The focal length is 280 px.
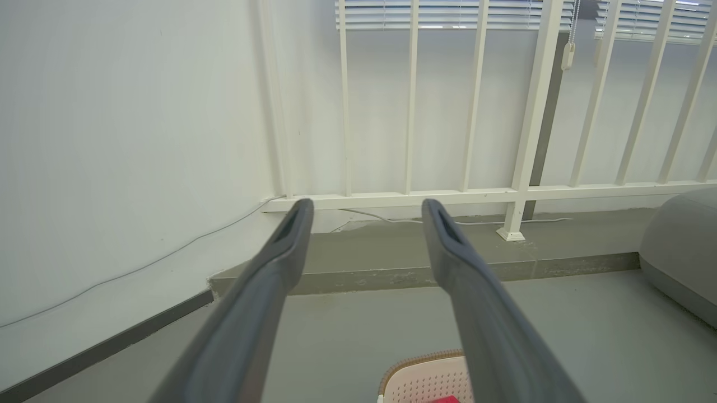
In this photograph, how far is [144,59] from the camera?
1.871ft

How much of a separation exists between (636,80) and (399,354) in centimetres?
122.0

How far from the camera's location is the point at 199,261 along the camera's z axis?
0.781 metres

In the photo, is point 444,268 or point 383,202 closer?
point 444,268

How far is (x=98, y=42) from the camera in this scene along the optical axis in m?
0.506

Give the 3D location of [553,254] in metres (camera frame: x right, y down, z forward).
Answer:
(0.655, 0.207, 0.897)

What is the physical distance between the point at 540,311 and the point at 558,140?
0.718 meters

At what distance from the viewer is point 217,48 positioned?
672mm

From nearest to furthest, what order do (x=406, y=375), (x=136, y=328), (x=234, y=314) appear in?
(x=234, y=314), (x=406, y=375), (x=136, y=328)

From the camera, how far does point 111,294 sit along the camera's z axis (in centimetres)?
63.7

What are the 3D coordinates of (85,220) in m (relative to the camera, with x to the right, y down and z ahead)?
(-0.593, 0.060, 0.567)

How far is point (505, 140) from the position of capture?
1143mm

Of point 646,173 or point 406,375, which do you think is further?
point 646,173

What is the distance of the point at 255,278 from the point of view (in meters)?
0.072

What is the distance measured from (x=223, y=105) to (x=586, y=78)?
1.279 m

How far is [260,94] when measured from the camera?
0.787 metres

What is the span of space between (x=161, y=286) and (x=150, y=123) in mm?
429
